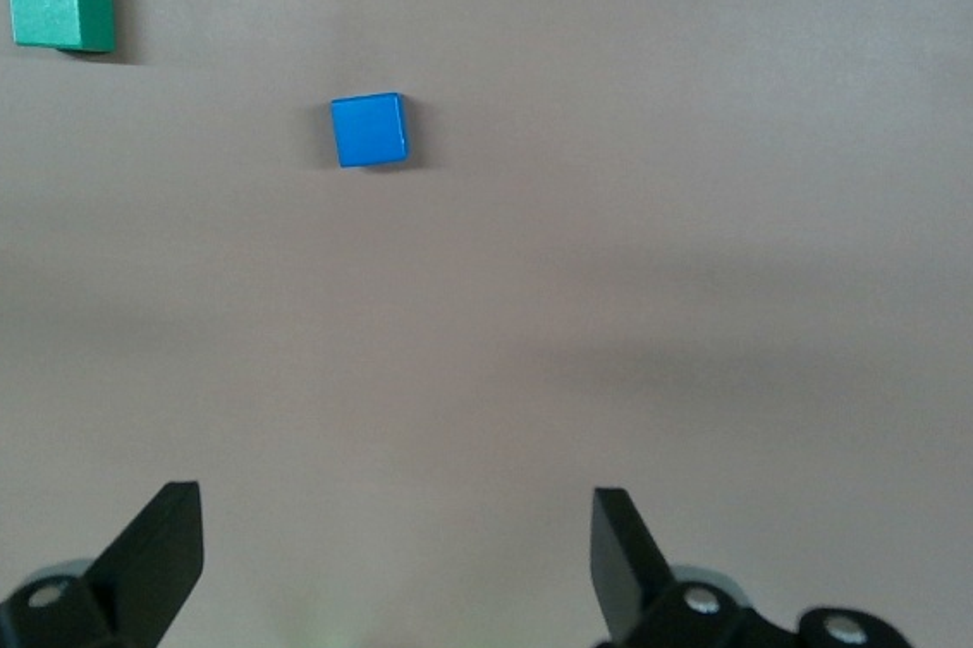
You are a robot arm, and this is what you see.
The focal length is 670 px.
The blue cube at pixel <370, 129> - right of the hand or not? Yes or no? No
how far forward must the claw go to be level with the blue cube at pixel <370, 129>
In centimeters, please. 33.9 cm
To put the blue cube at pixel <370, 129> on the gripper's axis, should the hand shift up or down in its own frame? Up
